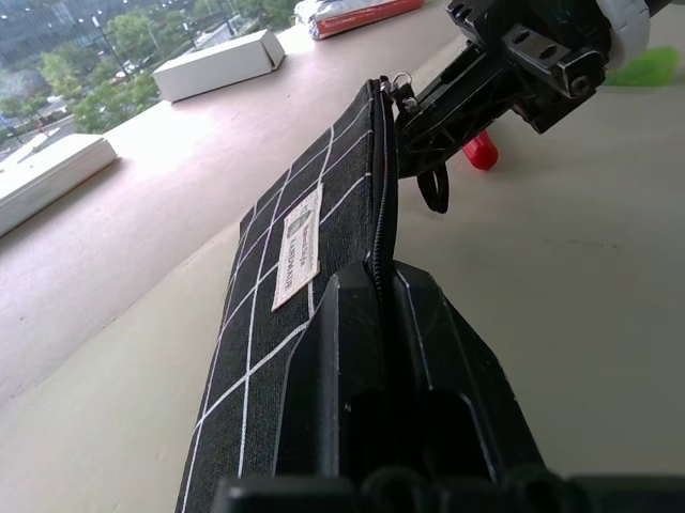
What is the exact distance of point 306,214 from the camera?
0.166m

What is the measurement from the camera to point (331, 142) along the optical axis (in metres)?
0.189

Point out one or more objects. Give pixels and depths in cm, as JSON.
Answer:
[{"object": "marker", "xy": [481, 152], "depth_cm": 22.4}, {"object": "lime-green translucent highlighter", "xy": [648, 71], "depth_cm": 24.3}, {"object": "grid pouch", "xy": [309, 230], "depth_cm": 15.5}]

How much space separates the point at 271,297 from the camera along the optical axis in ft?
0.494

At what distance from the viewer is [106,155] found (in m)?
0.419

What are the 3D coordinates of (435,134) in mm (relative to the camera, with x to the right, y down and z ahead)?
(38, -52, 175)

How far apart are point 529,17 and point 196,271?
7.59 inches

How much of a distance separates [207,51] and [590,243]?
1.618ft

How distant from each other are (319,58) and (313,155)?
13.03 inches

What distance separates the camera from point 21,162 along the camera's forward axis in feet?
1.346

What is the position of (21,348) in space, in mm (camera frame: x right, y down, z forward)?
(-172, 49, 222)

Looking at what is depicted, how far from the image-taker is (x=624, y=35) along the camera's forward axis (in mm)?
148

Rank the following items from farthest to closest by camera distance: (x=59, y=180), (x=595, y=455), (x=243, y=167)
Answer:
(x=59, y=180) > (x=243, y=167) > (x=595, y=455)

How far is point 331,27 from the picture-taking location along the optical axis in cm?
53.5

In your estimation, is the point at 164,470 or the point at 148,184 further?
the point at 148,184

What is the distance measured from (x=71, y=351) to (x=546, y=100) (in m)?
0.247

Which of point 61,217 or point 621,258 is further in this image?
point 61,217

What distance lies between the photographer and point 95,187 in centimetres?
38.1
